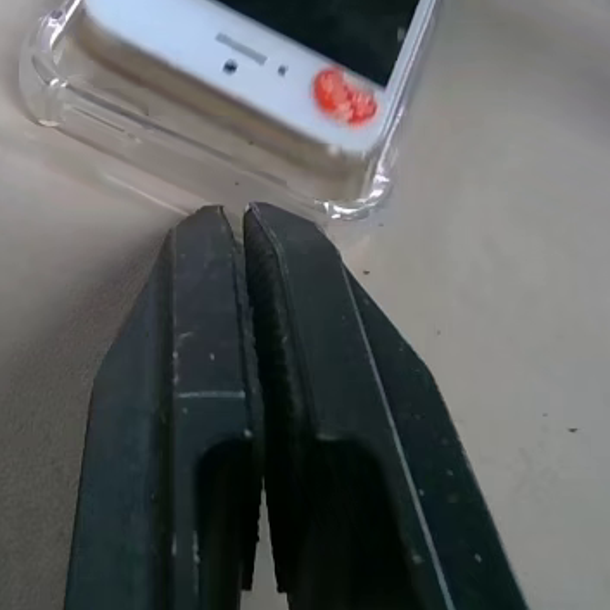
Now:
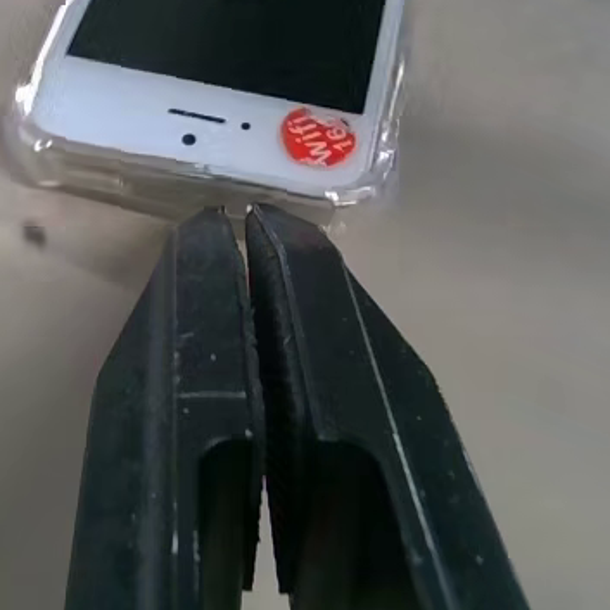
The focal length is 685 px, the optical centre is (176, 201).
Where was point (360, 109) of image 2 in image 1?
moved
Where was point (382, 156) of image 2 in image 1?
moved
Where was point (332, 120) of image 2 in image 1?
moved
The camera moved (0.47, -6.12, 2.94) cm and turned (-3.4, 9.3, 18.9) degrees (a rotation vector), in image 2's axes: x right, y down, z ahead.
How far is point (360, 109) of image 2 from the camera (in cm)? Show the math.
Same point in image 1: it moved, so can't triangulate
Estimated depth ≈ 11.1 cm
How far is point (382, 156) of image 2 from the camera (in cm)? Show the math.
Same point in image 1: it moved, so can't triangulate
Estimated depth ≈ 10.9 cm
